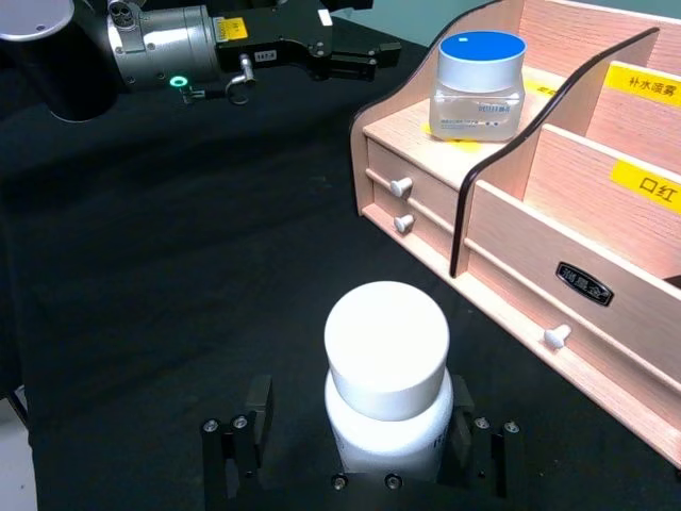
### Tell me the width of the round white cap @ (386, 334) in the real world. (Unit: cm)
Around 3.3 centimeters across.

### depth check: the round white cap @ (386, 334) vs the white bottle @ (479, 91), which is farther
Probably the white bottle.

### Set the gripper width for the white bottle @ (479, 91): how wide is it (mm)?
My estimate is 55 millimeters.

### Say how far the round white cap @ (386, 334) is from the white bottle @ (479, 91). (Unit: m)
About 0.204 meters, straight-line.

